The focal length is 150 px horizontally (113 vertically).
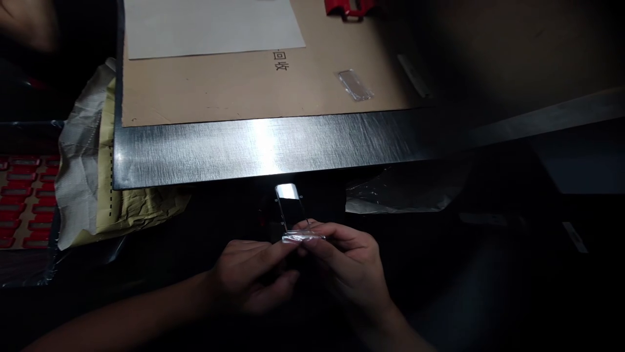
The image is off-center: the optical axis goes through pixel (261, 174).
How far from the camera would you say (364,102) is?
26.6 cm

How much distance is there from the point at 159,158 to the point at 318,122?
267 millimetres

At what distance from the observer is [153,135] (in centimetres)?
24.3

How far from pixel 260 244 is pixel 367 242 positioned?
121 mm

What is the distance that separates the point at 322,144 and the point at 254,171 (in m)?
0.125

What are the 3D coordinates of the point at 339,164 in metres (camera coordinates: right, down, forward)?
(0.123, -0.022, 0.244)

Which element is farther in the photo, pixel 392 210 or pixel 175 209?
pixel 175 209

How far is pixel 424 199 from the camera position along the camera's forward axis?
45.8 centimetres

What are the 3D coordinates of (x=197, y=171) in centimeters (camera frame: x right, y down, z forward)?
(-9.9, -0.7, 23.5)

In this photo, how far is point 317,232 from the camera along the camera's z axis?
6.76 inches

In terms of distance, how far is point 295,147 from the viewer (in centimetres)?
24.8

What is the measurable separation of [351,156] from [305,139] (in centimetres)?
8.2

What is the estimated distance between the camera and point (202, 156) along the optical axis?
9.43 inches

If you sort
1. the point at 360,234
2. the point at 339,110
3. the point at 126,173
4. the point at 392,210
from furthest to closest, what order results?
1. the point at 392,210
2. the point at 339,110
3. the point at 126,173
4. the point at 360,234

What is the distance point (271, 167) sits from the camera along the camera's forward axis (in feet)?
0.785

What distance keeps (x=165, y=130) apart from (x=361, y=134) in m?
0.320

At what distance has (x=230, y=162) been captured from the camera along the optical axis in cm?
23.9

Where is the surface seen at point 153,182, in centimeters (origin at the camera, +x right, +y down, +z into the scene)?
(-16.1, 1.6, 22.8)

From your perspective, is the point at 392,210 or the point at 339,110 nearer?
the point at 339,110

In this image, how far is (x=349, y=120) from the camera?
262 millimetres

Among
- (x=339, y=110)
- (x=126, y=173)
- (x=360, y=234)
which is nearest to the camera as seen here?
(x=360, y=234)

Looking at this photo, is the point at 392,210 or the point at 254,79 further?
the point at 392,210

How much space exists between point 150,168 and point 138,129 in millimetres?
87
